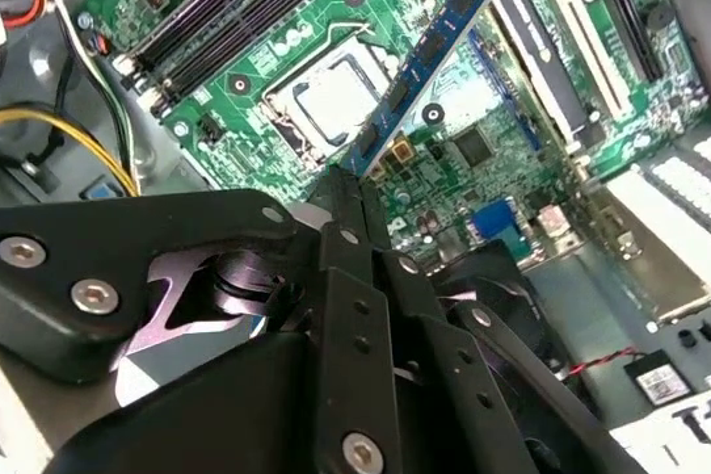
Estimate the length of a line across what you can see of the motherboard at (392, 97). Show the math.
Real size ≈ 29.7 cm
Opposite edges: (139, 97), (706, 97)
Size in the image = 706 - 139 = 567 px
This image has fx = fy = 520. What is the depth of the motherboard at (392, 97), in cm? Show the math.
Depth = focal length × real size / size in the image = 520 × 29.7 / 567 = 27.2 cm
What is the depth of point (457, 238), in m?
0.31
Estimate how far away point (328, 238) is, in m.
0.12
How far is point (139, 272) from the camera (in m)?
0.08
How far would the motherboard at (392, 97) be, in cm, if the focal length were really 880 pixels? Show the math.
Depth = focal length × real size / size in the image = 880 × 29.7 / 567 = 46.1 cm
